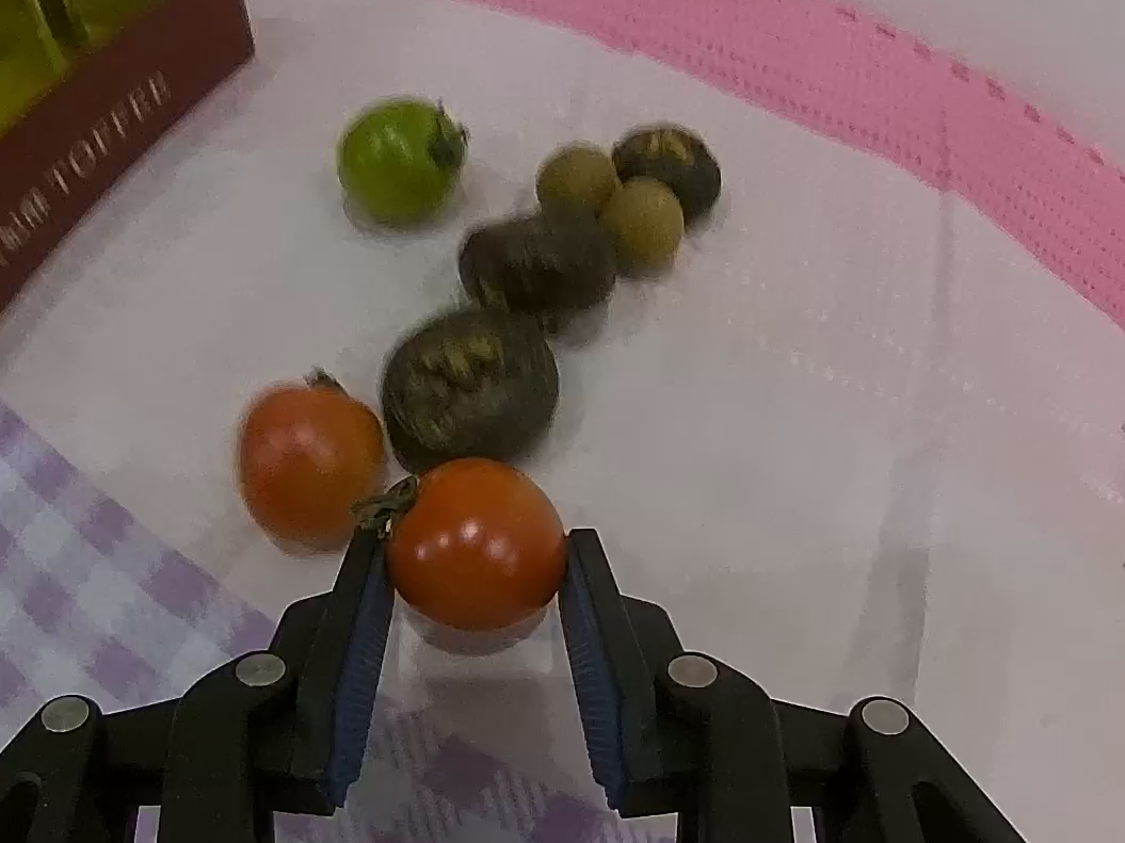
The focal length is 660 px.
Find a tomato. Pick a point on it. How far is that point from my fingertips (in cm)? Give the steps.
Where the fingertips would meet: at (476, 556), depth: about 12.9 cm
Tomato: at (311, 450), depth: about 12.7 cm
Forward = object depth - fingertip depth = 12.7 - 12.9 = -0.2 cm
Right of the fingertips: about -3.2 cm
Down from the fingertips: about -2.2 cm
Distance = sqrt(forward^2 + right^2 + down^2) = sqrt((-0.2)^2 + (-3.2)^2 + (-2.2)^2) = 3.9 cm
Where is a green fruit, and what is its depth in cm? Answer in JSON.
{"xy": [401, 151], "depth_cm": 17.2}
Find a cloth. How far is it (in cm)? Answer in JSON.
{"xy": [910, 440], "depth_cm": 15.5}
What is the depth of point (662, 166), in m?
0.181
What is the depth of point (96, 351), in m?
0.170
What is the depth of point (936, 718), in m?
0.116
